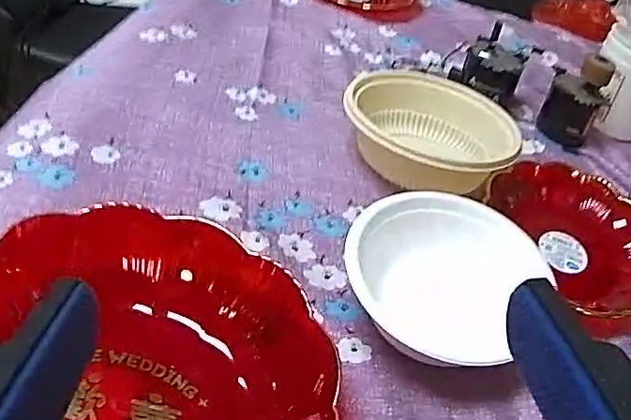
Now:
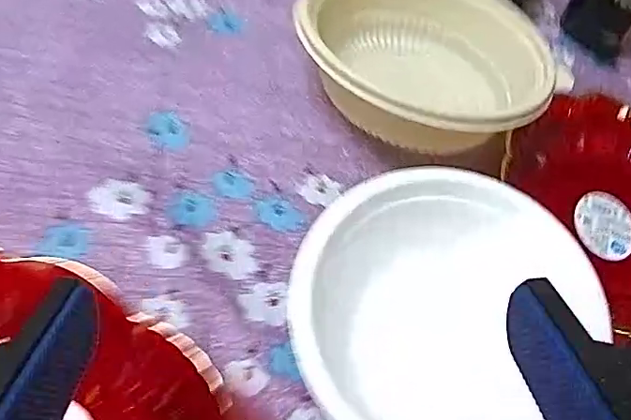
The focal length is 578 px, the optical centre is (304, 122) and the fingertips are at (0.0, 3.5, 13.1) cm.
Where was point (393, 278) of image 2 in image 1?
[412, 259]
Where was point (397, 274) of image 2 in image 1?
[414, 257]
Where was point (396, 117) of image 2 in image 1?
[411, 161]
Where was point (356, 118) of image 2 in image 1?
[383, 170]
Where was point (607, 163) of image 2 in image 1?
[564, 211]
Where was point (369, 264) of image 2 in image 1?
[393, 249]
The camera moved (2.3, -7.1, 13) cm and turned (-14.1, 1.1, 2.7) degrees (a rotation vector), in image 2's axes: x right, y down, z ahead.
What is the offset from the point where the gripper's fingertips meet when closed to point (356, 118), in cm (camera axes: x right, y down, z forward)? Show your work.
In image 1: (383, 170)
Lens distortion: small
Corrected for the turn = (383, 170) rotated by (14.1, -1.1, -2.7) degrees = (371, 23)
Shift in y = 23 − 118 = -95 px
Pixels from centre = 23 − 122 = -99 px
Depth = (focal length × move down − pixels from centre × move ahead) / shift = (578 × (-7.1) − (-99) × 13) / (-95) = (-4103.8 − (-1287)) / (-95) = -2816.8 / (-95) = 29.7 cm
Right of the camera = (x − centre x) × depth / focal length = (356 − 304) × 29.7 / 578 = 2.7 cm
Down from the camera = (y − centre y) × depth / focal length = (118 − 122) × 29.7 / 578 = -0.2 cm
Offset = (right, down, depth) − fingertips = (2.7, -0.2, 29.7) − (0.0, 3.5, 13.1) = (2.7, -3.7, 16.6) cm
Is that point where the fingertips would close? no
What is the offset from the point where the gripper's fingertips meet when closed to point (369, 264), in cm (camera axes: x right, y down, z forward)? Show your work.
In image 1: (393, 249)
Lens distortion: small
Corrected for the turn = (393, 249) rotated by (14.1, -1.1, -2.7) degrees = (382, 101)
Shift in y = 101 − 264 = -163 px
Pixels from centre = 101 − 122 = -21 px
Depth = (focal length × move down − pixels from centre × move ahead) / shift = (578 × (-7.1) − (-21) × 13) / (-163) = (-4103.8 − (-273)) / (-163) = -3830.8 / (-163) = 23.5 cm
Right of the camera = (x − centre x) × depth / focal length = (369 − 304) × 23.5 / 578 = 2.6 cm
Down from the camera = (y − centre y) × depth / focal length = (264 − 122) × 23.5 / 578 = 5.8 cm
Offset = (right, down, depth) − fingertips = (2.6, 5.8, 23.5) − (0.0, 3.5, 13.1) = (2.6, 2.3, 10.4) cm
Is that point where the fingertips would close? no
